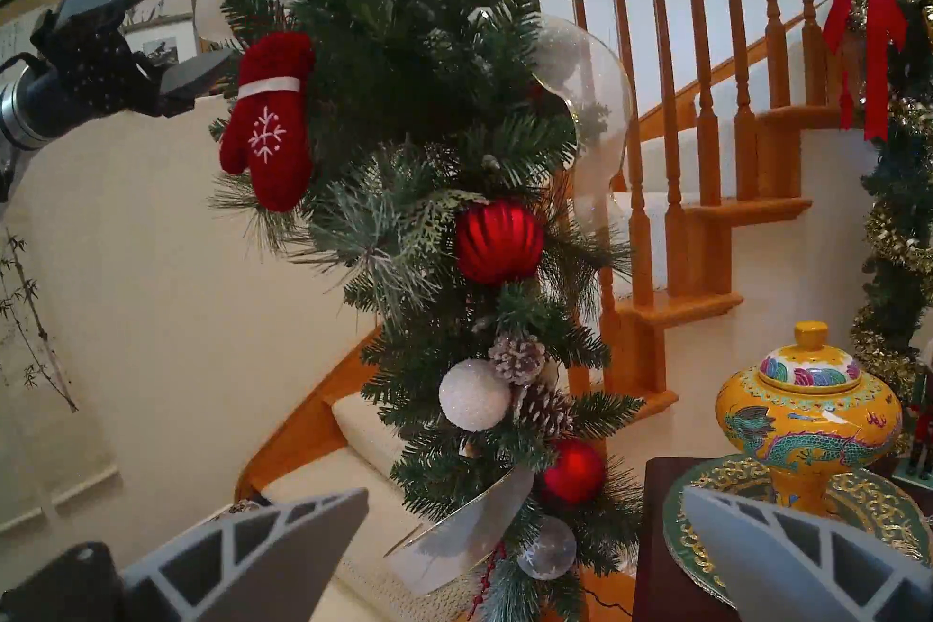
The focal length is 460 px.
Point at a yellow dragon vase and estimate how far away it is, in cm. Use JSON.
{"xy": [810, 415], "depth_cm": 32.5}
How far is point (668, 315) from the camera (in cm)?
96.0
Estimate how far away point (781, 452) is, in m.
0.334
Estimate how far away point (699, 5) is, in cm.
82.7
